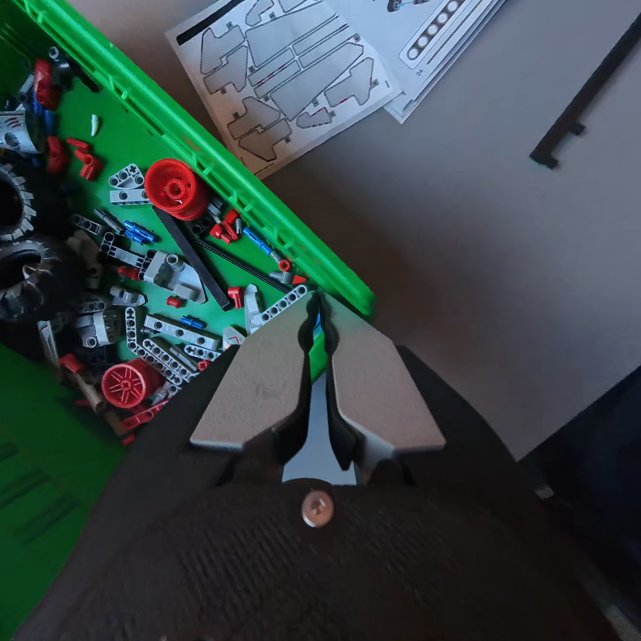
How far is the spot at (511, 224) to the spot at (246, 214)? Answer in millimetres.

172

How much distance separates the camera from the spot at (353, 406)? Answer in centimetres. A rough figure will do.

7

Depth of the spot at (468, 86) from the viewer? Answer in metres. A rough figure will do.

0.17

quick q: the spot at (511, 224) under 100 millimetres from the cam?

No

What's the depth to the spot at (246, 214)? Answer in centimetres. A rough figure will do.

14

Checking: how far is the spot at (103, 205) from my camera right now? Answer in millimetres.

193

